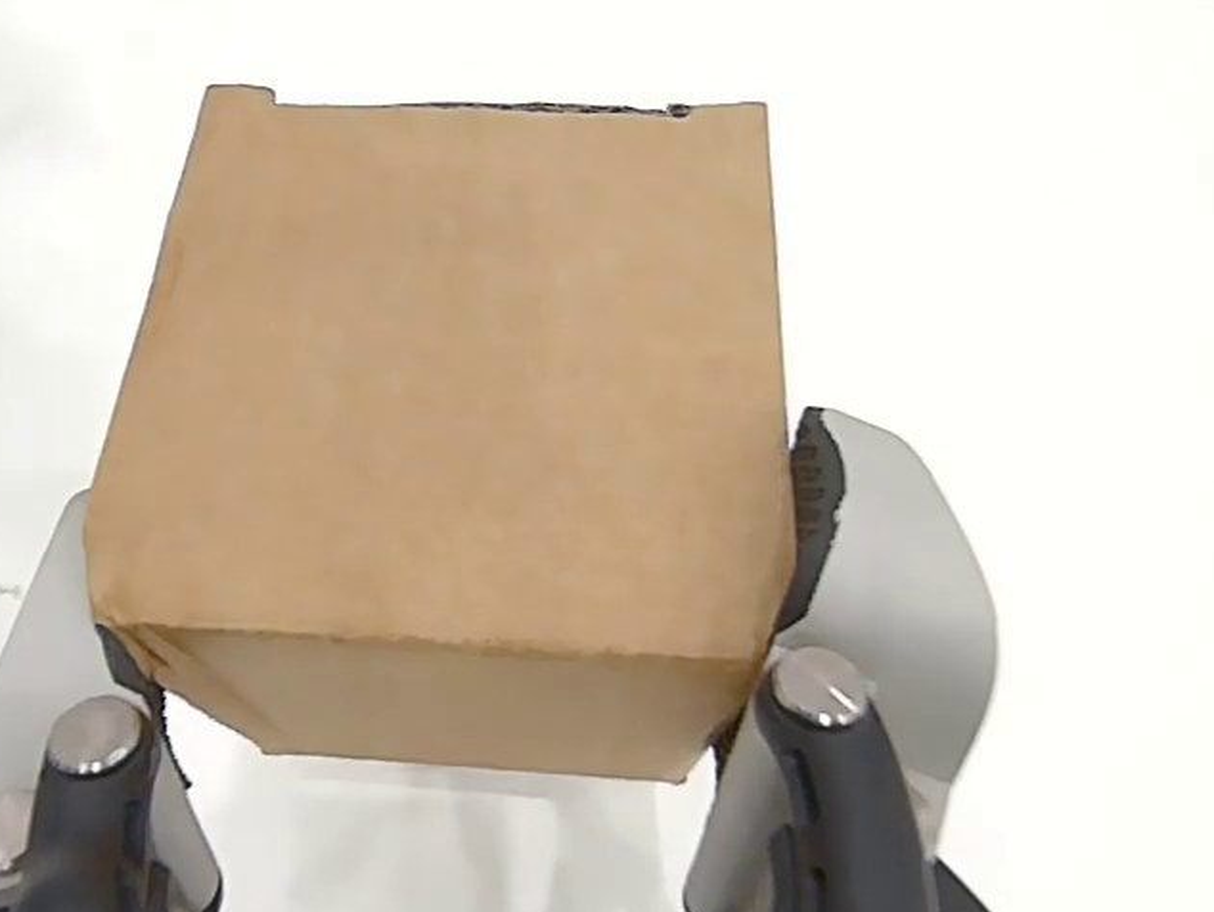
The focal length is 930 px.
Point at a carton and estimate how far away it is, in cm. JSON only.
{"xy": [449, 410], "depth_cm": 10.7}
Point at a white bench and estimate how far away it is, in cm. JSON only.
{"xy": [1146, 276], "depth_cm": 29.1}
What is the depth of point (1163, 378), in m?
0.273
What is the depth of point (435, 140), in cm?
12.4
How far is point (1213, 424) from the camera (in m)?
0.266
